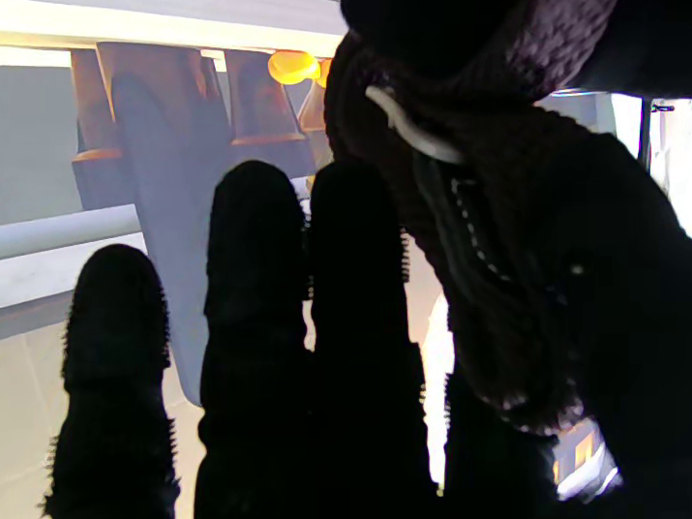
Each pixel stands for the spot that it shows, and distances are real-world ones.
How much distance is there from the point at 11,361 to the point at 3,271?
5.1 centimetres

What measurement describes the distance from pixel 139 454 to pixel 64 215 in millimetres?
267

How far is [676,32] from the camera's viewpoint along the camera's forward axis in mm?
109

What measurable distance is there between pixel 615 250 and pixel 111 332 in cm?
8.8

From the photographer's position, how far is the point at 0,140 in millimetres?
299

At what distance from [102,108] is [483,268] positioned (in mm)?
320

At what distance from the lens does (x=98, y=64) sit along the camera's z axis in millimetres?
339

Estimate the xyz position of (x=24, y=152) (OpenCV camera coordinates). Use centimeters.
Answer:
(-18.5, -6.1, 30.7)

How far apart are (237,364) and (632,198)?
70 mm

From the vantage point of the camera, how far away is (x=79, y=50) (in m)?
0.33

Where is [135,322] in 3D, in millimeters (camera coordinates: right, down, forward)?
(-41, 12, 103)

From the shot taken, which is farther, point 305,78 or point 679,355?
point 305,78

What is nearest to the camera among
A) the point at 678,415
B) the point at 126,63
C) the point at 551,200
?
the point at 678,415

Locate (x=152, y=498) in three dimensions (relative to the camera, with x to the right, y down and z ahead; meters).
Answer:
(-0.035, 0.044, 0.095)

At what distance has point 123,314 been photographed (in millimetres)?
102

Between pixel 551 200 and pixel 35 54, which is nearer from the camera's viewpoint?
pixel 551 200

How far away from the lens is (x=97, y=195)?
0.34 metres

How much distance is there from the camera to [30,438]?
30.2 centimetres

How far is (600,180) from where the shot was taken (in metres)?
0.07

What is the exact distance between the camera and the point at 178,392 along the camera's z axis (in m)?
0.37

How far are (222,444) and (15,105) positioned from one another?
11.65 inches

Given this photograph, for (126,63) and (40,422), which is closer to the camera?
(40,422)

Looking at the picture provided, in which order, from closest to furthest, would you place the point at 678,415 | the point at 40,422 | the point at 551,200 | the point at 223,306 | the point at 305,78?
the point at 678,415
the point at 551,200
the point at 223,306
the point at 40,422
the point at 305,78
